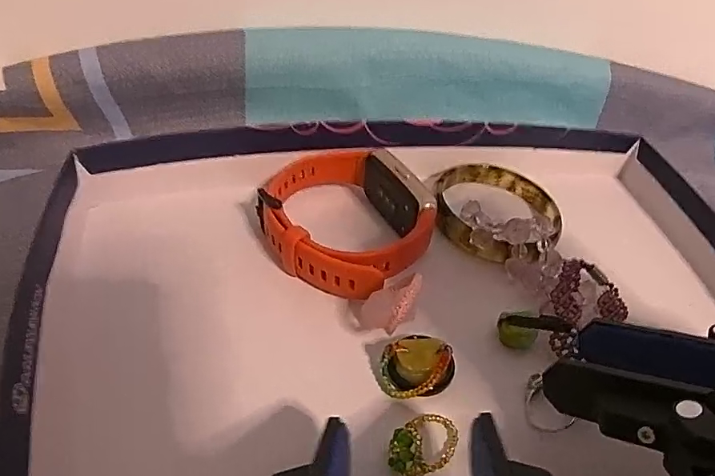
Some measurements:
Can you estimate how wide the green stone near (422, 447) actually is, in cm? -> I'd estimate 1.7 centimeters.
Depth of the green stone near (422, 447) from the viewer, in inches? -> Close to 5.6 inches.
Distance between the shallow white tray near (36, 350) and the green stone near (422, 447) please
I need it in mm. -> Best guess: 122 millimeters.
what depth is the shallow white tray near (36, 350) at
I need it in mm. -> 116 millimeters, roughly.
